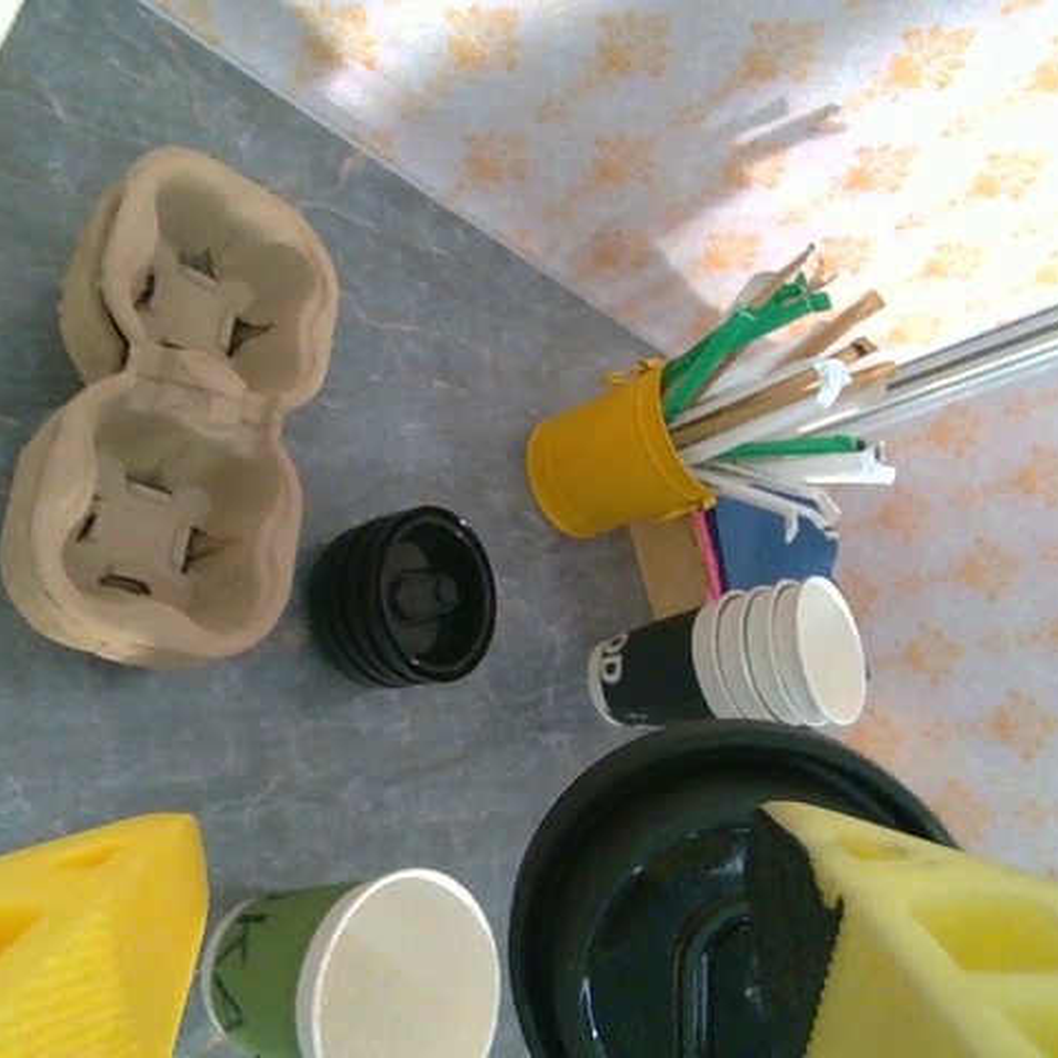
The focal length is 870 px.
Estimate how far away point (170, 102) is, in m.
0.487
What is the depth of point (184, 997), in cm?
8.8
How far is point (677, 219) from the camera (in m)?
0.688
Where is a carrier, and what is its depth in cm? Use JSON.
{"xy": [54, 474], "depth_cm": 30.6}
